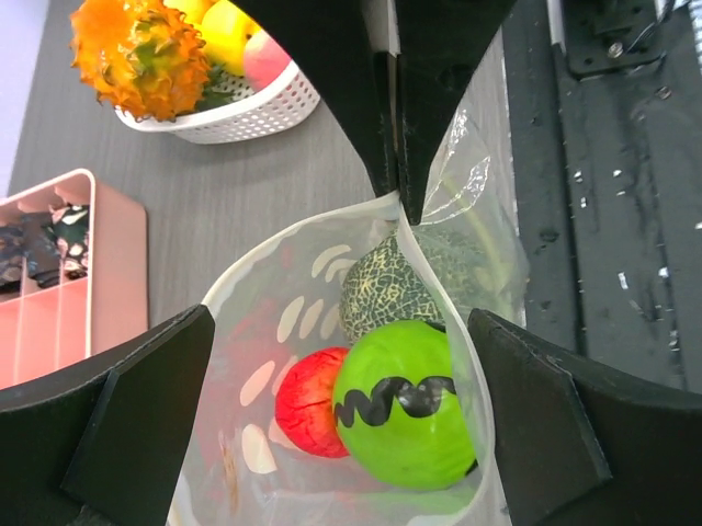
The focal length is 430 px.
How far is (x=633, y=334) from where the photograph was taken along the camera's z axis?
1.038 feet

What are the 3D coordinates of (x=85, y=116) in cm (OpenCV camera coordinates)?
(-38.1, -21.2, 60.8)

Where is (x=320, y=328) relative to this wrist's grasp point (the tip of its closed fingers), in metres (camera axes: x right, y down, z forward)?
(-0.017, 0.023, 0.137)

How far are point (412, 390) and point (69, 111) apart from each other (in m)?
0.680

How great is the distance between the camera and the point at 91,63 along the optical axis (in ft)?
1.102

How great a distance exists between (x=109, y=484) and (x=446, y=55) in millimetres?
112

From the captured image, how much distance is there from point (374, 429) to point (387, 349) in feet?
0.118

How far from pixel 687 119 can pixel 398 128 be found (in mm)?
337

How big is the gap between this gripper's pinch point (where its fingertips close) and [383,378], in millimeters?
57

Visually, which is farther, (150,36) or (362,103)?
(150,36)

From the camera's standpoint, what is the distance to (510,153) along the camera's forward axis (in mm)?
380

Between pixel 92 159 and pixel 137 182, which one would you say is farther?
pixel 92 159

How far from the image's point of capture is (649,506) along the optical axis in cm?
6.7

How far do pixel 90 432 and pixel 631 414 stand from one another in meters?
0.094

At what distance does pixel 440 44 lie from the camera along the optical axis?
8.7cm

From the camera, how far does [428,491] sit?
0.198 metres

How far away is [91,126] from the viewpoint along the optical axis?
0.597 meters

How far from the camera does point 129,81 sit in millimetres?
340

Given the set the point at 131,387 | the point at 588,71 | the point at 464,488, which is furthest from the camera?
the point at 588,71

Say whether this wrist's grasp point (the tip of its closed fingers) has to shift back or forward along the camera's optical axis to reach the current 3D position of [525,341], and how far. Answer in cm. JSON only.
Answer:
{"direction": "back", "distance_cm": 3.9}

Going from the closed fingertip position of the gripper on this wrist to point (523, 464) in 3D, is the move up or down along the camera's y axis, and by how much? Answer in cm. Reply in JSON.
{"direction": "down", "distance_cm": 3.2}

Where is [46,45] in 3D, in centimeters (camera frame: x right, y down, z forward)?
(-49.2, -35.5, 68.7)

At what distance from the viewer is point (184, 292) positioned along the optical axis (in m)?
0.472

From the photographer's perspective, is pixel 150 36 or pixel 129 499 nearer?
pixel 129 499

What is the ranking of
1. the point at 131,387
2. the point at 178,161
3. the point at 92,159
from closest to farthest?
the point at 131,387
the point at 178,161
the point at 92,159

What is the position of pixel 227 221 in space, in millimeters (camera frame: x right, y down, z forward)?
(-137, -48, 473)

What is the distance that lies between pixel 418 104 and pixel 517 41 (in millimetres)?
376
